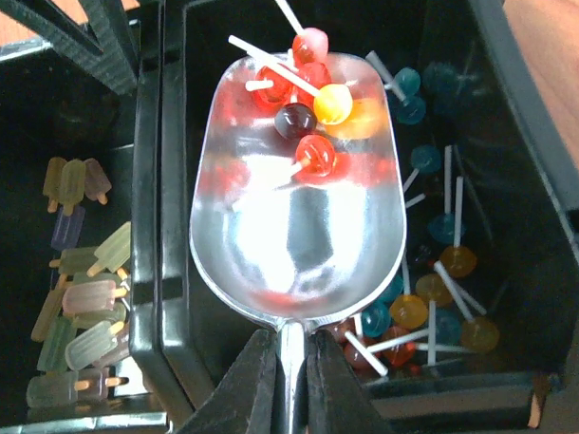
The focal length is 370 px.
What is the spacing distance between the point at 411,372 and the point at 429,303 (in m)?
0.034

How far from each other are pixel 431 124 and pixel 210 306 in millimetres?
140

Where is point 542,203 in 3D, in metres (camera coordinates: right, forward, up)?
(0.070, 0.103, 0.004)

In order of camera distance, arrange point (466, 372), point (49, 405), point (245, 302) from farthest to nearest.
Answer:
point (49, 405) > point (466, 372) > point (245, 302)

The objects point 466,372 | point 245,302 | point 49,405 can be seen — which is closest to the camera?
point 245,302

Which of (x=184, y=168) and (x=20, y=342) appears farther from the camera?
(x=20, y=342)

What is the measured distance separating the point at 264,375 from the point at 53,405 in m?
0.159

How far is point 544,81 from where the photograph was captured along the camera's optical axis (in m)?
0.192

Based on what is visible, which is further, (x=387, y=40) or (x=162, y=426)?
(x=387, y=40)

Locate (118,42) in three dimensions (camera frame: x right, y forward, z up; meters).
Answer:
(-0.065, 0.139, 0.066)

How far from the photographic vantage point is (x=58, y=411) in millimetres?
159

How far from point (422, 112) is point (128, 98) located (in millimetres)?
153

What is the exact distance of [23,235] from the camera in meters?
0.198

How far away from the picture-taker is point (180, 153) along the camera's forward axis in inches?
4.93

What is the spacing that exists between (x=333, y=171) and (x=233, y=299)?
60 millimetres

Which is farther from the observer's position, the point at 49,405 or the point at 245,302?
the point at 49,405

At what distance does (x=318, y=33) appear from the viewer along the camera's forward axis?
0.134 metres

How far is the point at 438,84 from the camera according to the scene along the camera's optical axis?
0.166m

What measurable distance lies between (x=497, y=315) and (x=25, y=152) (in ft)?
0.813

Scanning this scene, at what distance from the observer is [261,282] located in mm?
110

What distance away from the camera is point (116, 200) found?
217 millimetres

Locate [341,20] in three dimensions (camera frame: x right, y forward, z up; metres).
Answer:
(0.023, 0.167, 0.089)

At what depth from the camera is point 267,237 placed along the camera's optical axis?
119mm
